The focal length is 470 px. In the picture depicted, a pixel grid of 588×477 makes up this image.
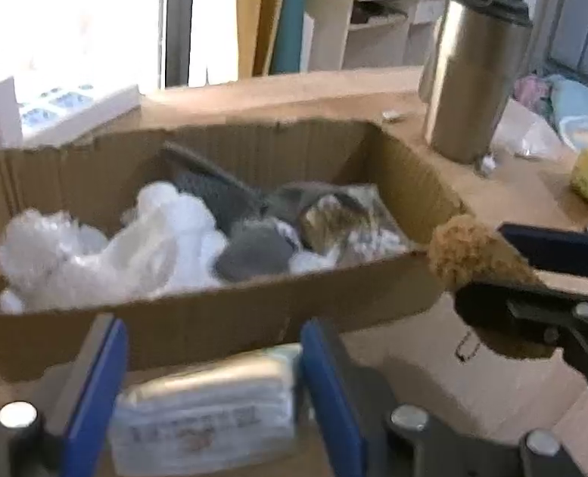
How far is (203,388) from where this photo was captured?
0.103 meters

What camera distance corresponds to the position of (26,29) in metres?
1.212

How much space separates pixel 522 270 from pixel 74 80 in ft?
1.400

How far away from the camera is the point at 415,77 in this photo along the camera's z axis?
61.2cm

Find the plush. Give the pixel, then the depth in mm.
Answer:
(479, 262), 162 mm

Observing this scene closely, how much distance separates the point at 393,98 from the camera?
53.7 centimetres

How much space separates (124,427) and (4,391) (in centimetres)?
14.0

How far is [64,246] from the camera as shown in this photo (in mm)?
202

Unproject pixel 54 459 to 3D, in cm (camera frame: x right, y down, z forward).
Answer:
(-3.9, 3.9, 6.6)

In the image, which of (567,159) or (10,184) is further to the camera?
(567,159)

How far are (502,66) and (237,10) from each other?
2.323 ft

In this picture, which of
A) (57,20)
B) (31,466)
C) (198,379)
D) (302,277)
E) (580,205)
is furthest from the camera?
(57,20)

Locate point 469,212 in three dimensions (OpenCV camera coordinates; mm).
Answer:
(102, -14, 256)

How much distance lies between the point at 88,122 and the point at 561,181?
492 millimetres

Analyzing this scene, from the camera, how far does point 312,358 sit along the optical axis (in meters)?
0.112

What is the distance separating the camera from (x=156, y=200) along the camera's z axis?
0.711 ft

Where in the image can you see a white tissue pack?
[210, 421]

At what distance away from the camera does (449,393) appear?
0.794 feet

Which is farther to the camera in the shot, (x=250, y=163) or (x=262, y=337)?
(x=250, y=163)

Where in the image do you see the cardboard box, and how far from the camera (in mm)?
(214,323), 203 mm
